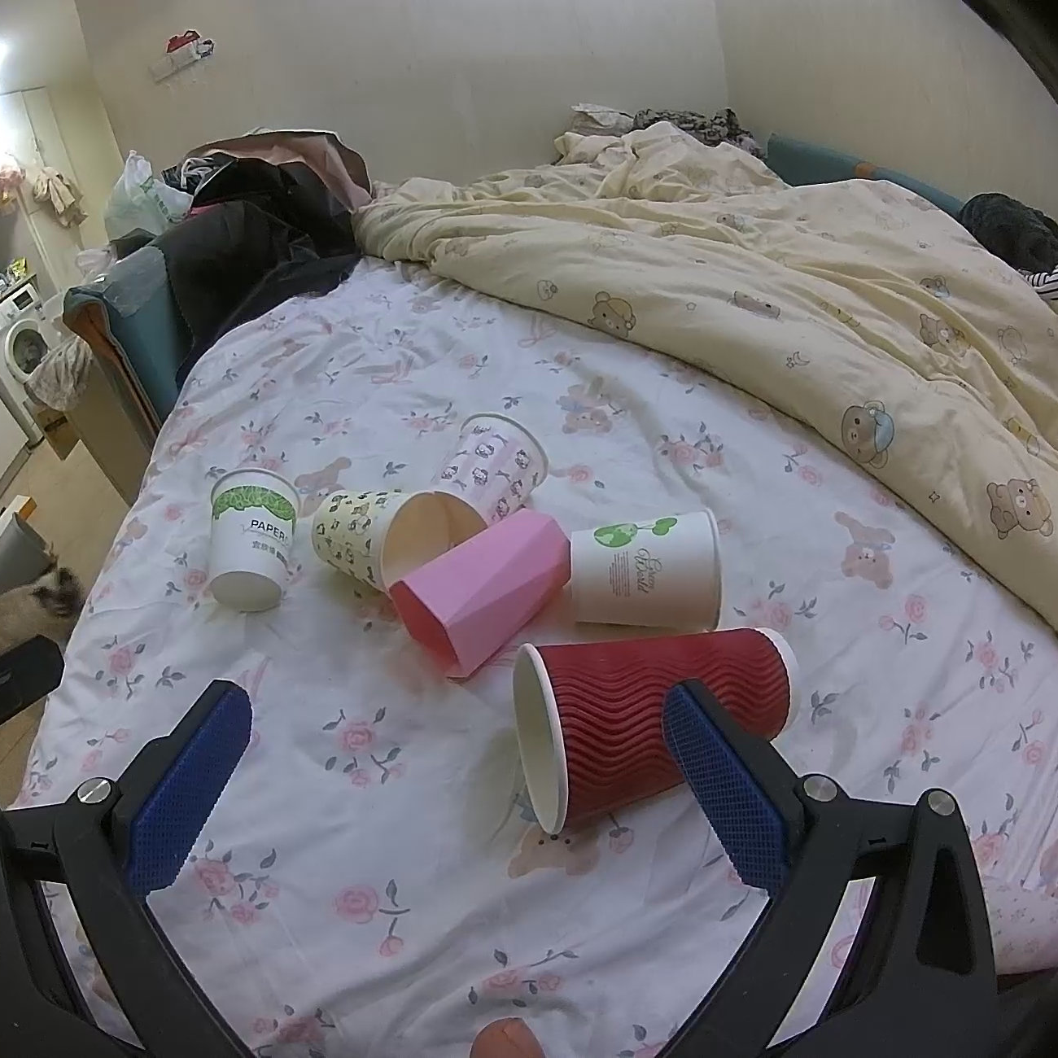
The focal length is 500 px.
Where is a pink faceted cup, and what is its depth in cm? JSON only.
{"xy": [484, 591], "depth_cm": 25.7}
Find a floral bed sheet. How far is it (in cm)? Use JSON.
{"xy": [353, 815], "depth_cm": 23.5}
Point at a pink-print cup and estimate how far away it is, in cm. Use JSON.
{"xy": [492, 469], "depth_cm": 31.5}
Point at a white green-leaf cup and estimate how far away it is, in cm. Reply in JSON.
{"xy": [647, 570], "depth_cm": 24.9}
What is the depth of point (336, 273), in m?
0.823
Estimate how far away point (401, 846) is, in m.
0.219
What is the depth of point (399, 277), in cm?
76.5
